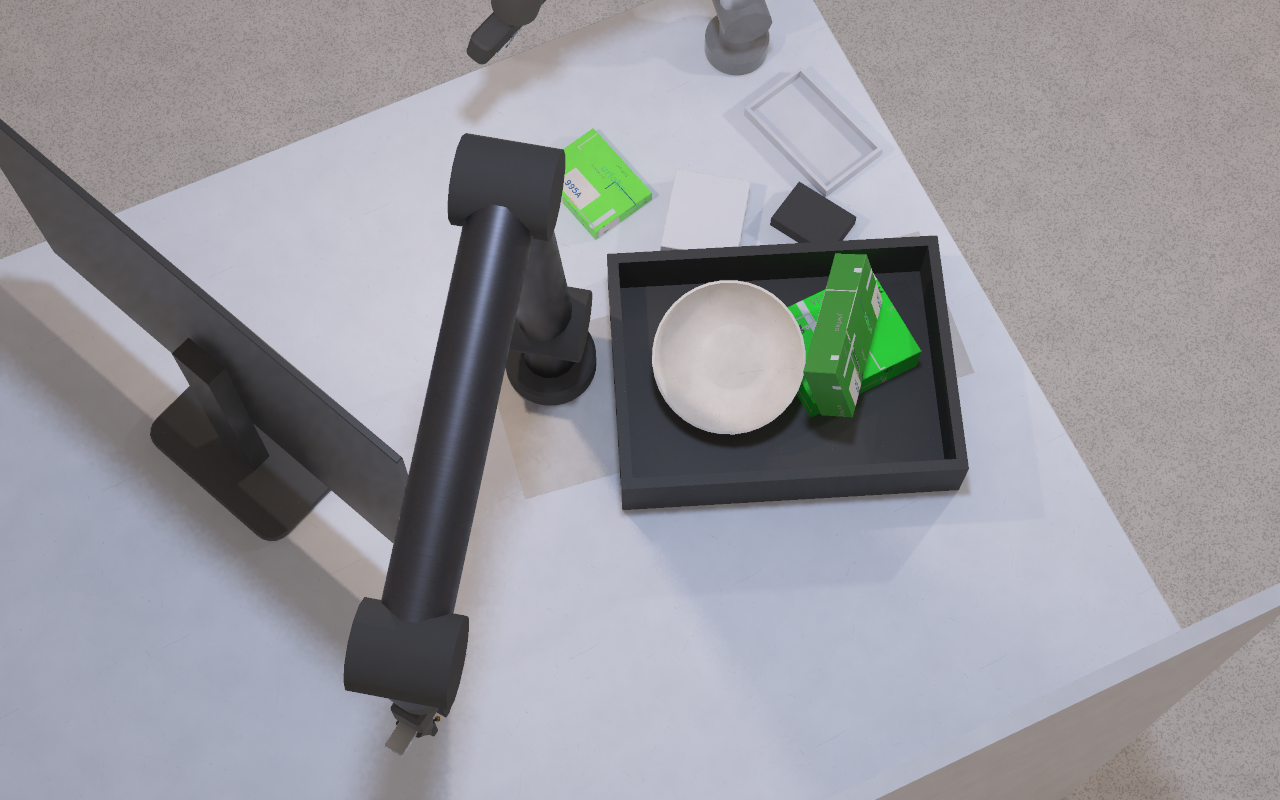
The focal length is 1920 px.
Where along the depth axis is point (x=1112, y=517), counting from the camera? The camera is 7.5 ft from point (x=1112, y=517).
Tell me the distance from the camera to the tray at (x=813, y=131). Somewhere near 8.1 ft.
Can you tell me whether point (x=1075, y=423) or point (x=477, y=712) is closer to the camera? Closer: point (x=477, y=712)
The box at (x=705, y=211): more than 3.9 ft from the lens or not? Yes
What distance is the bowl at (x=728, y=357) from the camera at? 7.6 ft from the camera.
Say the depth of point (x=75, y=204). It's roughly 6.3 ft from the lens.
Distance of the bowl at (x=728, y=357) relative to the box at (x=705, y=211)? ~0.7 ft
